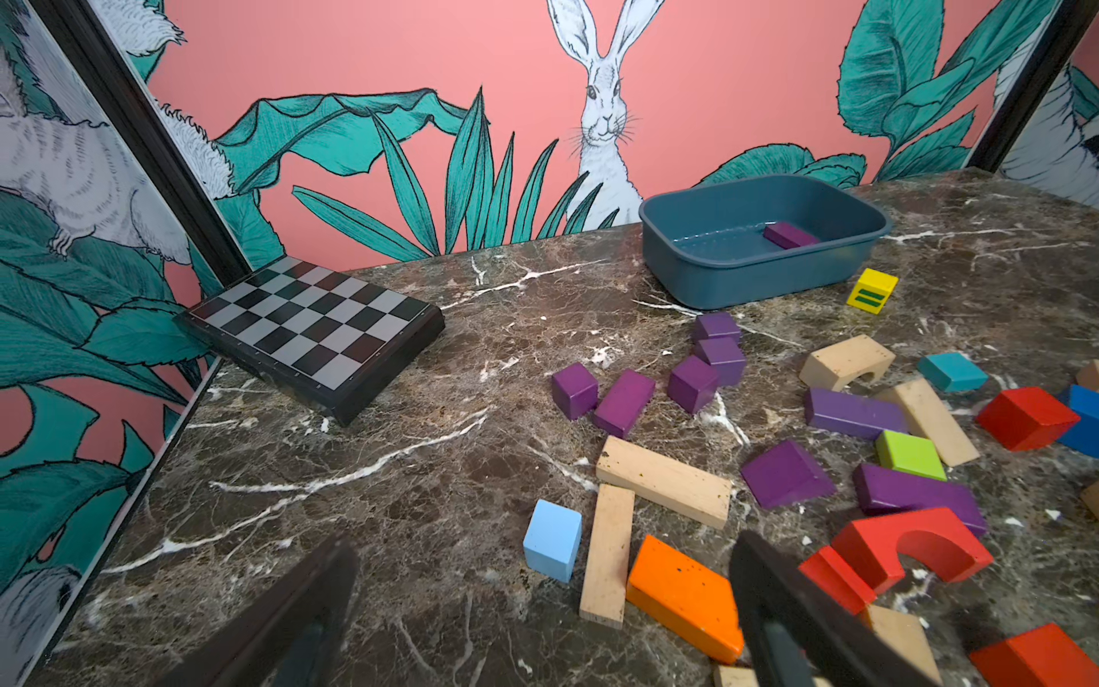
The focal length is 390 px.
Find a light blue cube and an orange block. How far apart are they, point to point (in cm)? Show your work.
Light blue cube: pixel (551, 542), depth ≈ 22.9 cm
Orange block: pixel (673, 588), depth ≈ 20.8 cm
Gap in the image plane ≈ 6.7 cm
Depth gap = 22.9 − 20.8 = 2.1 cm
Distance = √(gap in the image plane² + depth gap²) = √(6.7² + 2.1²) = 7.0 cm
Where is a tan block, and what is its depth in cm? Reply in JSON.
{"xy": [853, 359], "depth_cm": 31.7}
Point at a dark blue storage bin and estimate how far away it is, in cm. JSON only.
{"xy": [742, 277], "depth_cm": 38.7}
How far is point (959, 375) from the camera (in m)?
0.315
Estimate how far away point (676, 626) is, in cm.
21.0
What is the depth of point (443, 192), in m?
0.542
